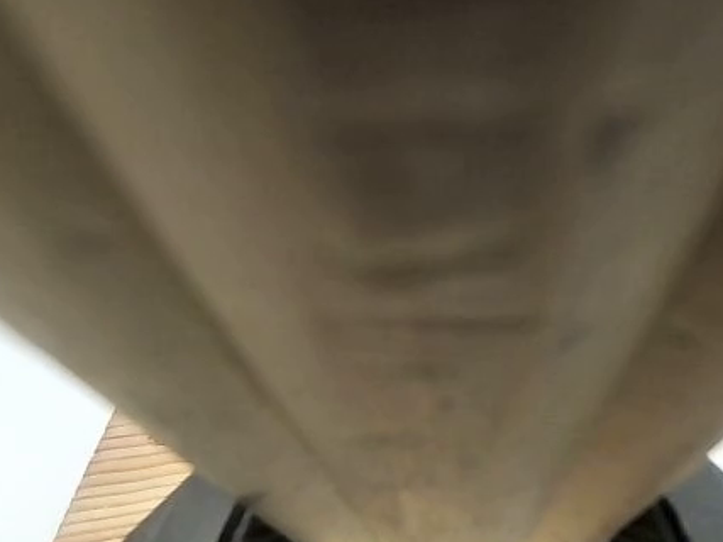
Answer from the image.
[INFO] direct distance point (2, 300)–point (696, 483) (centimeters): 7.3
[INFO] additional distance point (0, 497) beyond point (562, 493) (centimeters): 22.2
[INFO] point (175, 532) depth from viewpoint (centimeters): 6.0
